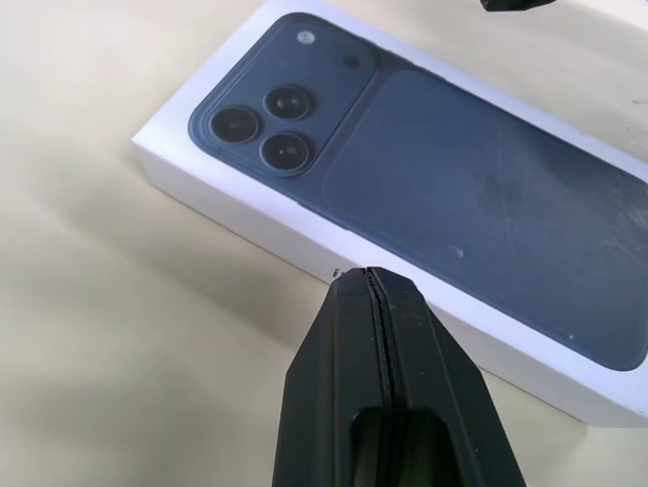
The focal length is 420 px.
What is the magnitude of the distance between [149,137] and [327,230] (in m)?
0.057

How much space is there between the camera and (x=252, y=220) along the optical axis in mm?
121

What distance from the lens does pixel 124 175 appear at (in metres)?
0.135

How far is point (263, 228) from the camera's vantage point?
12.1cm

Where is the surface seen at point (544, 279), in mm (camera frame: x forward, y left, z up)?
(117, -63, -10)

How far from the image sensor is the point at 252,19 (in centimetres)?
14.5

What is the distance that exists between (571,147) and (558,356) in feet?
0.262

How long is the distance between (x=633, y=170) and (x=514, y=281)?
7.4 cm

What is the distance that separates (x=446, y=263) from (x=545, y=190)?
0.049 meters

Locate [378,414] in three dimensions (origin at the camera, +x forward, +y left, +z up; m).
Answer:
(0.058, -0.008, -0.024)

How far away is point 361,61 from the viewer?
14.4cm

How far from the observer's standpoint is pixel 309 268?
0.127m

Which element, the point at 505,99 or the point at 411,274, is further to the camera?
the point at 505,99

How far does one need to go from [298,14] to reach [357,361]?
13.3 cm

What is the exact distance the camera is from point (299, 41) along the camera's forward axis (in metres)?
0.143

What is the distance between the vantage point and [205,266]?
0.422 ft

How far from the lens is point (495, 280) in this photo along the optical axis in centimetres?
11.5

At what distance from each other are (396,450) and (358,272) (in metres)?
0.038

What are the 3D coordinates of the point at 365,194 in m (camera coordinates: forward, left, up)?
(0.120, -0.012, 0.014)

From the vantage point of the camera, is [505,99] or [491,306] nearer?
[491,306]
